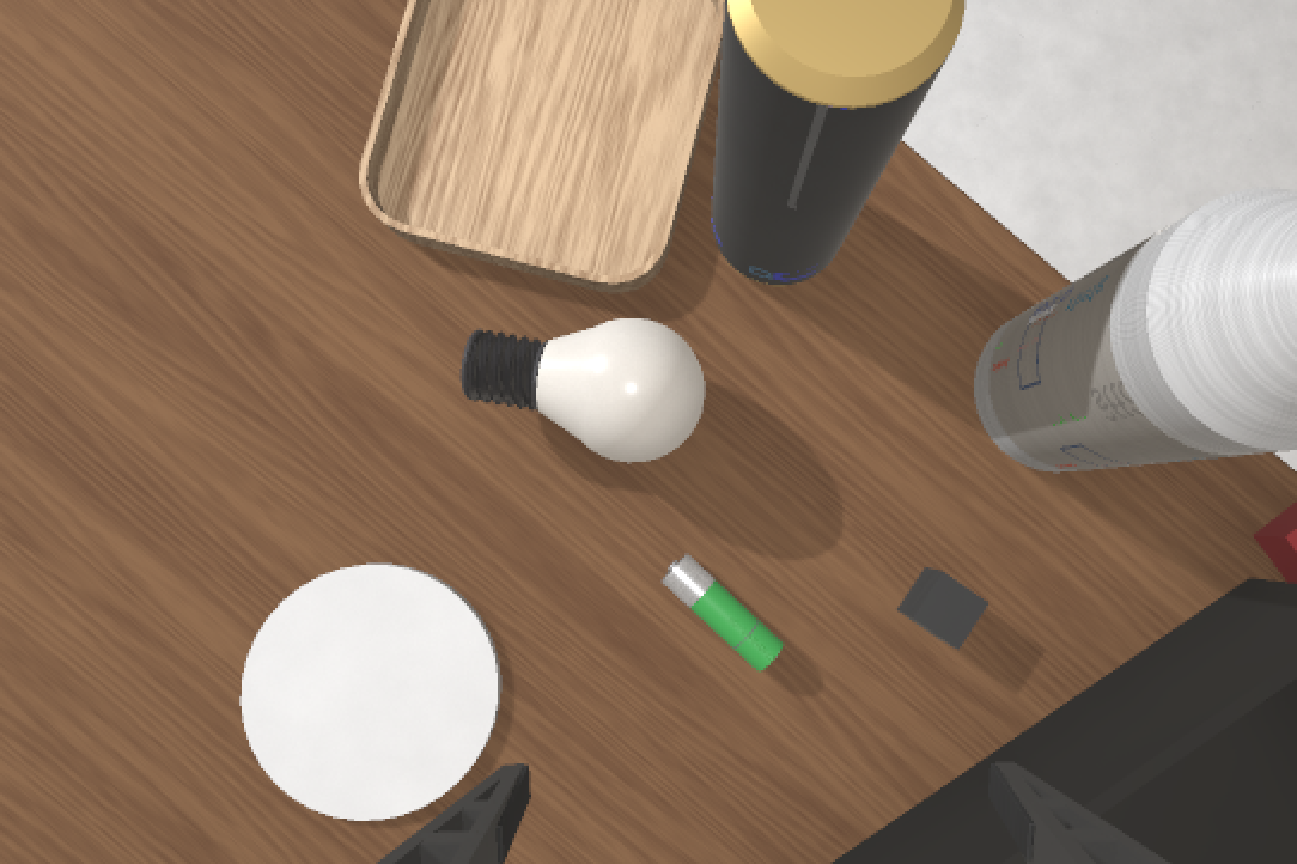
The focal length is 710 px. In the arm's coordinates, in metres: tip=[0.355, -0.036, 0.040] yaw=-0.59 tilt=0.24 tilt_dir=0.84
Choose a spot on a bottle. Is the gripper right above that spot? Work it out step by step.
Bottle: pixel (1240, 329)
Going straight down, the gripper lands at: (734, 674)
Offset right in the picture: about 0.107 m
Offset up in the picture: about 0.104 m
Picture right, in the arm's axes = (cos(yaw), sin(yaw)) = (cos(-0.59), sin(-0.59)) = (0.831, -0.556)
Picture up, in the arm's axes = (-sin(yaw), cos(yaw)) = (0.556, 0.831)
Move = offset right * picture right + offset up * picture up = 0.107 * (0.831, -0.556) + 0.104 * (0.556, 0.831) = (0.147, 0.027) m
Goal = tip + move = (0.355, -0.036) + (0.147, 0.027) = (0.502, -0.009) m
Length of the move = sqrt(0.147^2 + 0.027^2) = 0.149 m
Lined up (within 0.02 m)? 0.149 >= 0.02, so no
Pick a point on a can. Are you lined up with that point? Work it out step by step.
Can: pixel (824, 68)
Going straight down, the gripper lands at: (734, 674)
Offset right in the picture: about 0.011 m
Offset up in the picture: about 0.156 m
Picture right, in the arm's axes = (cos(yaw), sin(yaw)) = (cos(-0.59), sin(-0.59)) = (0.831, -0.556)
Picture up, in the arm's axes = (-sin(yaw), cos(yaw)) = (0.556, 0.831)
Move = offset right * picture right + offset up * picture up = 0.011 * (0.831, -0.556) + 0.156 * (0.556, 0.831) = (0.096, 0.124) m
Goal = tip + move = (0.355, -0.036) + (0.096, 0.124) = (0.451, 0.088) m
Length of the move = sqrt(0.096^2 + 0.124^2) = 0.157 m
Lined up (within 0.02 m)? 0.157 >= 0.02, so no
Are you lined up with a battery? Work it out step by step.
Battery: pixel (723, 613)
Going straight down, the gripper lands at: (734, 674)
Offset right in the picture: about -0.004 m
Offset up in the picture: about 0.025 m
Picture right, in the arm's axes = (cos(yaw), sin(yaw)) = (cos(-0.59), sin(-0.59)) = (0.831, -0.556)
Picture up, in the arm's axes = (-sin(yaw), cos(yaw)) = (0.556, 0.831)
Move = offset right * picture right + offset up * picture up = -0.004 * (0.831, -0.556) + 0.025 * (0.556, 0.831) = (0.011, 0.023) m
Goal = tip + move = (0.355, -0.036) + (0.011, 0.023) = (0.366, -0.013) m
Length of the move = sqrt(0.011^2 + 0.023^2) = 0.025 m
Lined up (within 0.02 m)? 0.025 >= 0.02, so no
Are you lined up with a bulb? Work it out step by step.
Bulb: pixel (597, 384)
Going straight down, the gripper lands at: (734, 674)
Offset right in the picture: about -0.047 m
Offset up in the picture: about 0.103 m
Picture right, in the arm's axes = (cos(yaw), sin(yaw)) = (cos(-0.59), sin(-0.59)) = (0.831, -0.556)
Picture up, in the arm's axes = (-sin(yaw), cos(yaw)) = (0.556, 0.831)
Move = offset right * picture right + offset up * picture up = -0.047 * (0.831, -0.556) + 0.103 * (0.556, 0.831) = (0.018, 0.112) m
Goal = tip + move = (0.355, -0.036) + (0.018, 0.112) = (0.373, 0.076) m
Length of the move = sqrt(0.018^2 + 0.112^2) = 0.113 m
Lined up (within 0.02 m)? 0.113 >= 0.02, so no
